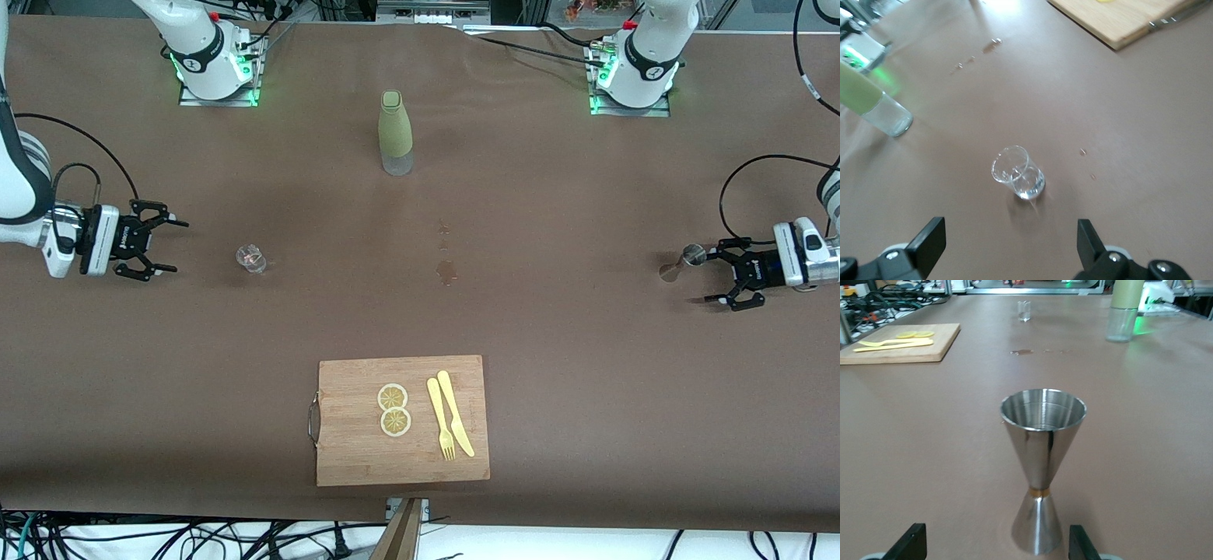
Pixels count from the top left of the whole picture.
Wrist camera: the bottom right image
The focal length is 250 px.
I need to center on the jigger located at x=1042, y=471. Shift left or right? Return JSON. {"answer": "right"}
